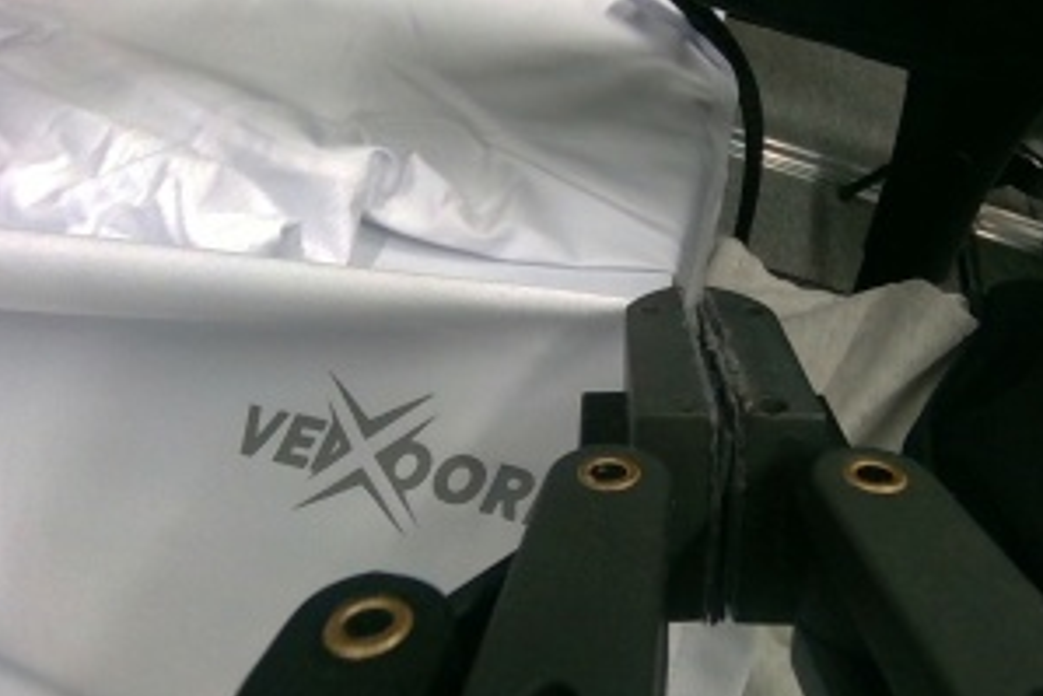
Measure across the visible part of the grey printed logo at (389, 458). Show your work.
Actual span ≈ 2.5 cm
Edges: (379, 508), (402, 402)
Span in the image = √((402 - 379)² + (508 - 402)²) = 108 px
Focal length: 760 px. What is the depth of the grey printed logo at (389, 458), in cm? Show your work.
Distance = focal length · actual span / span in the image = 760 · 2.5 / 108 = 17.6 cm
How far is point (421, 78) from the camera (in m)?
0.296
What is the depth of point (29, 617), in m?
0.152
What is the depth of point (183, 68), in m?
0.269
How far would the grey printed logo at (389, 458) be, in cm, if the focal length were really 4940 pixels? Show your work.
Distance = focal length · actual span / span in the image = 4940 · 2.5 / 108 = 114.4 cm
